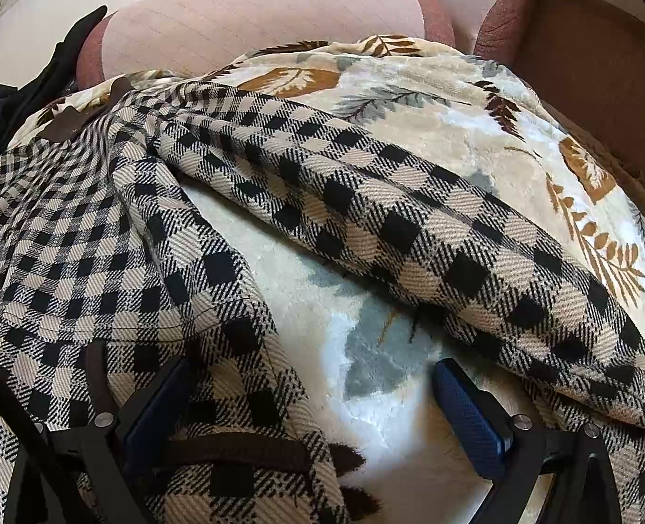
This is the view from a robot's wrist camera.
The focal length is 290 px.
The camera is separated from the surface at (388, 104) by 262 millimeters.
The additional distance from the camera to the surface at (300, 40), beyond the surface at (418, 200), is 306 millimeters.
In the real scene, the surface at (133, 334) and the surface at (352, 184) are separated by 117 millimeters, point to point.
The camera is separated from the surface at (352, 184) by 108 millimeters.
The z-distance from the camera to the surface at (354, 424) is 93 millimeters.
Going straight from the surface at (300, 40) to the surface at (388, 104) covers 304 millimeters.
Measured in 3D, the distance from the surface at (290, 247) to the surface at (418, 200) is 70 millimeters.
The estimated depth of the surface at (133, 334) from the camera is 107 millimeters.
